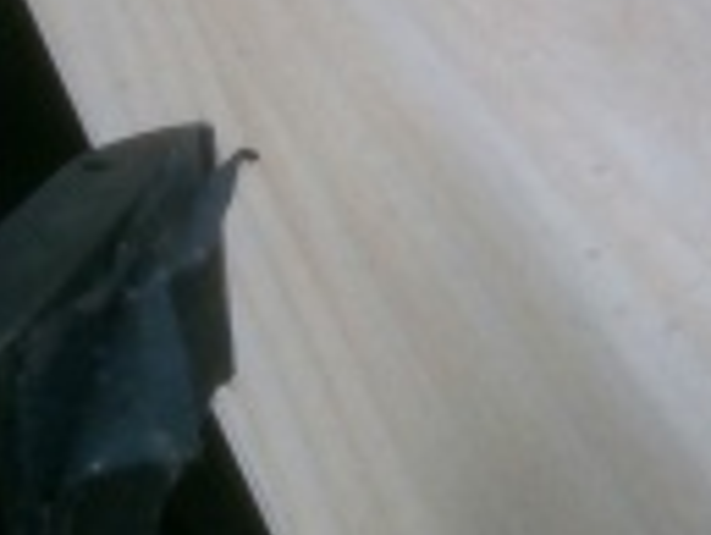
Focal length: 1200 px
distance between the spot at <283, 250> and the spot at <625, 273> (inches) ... 1.6
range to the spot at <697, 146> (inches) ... 5.4
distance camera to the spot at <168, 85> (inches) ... 6.1
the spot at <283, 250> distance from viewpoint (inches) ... 5.6
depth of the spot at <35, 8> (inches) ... 6.4
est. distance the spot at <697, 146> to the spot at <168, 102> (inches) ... 2.6
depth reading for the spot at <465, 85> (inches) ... 5.8
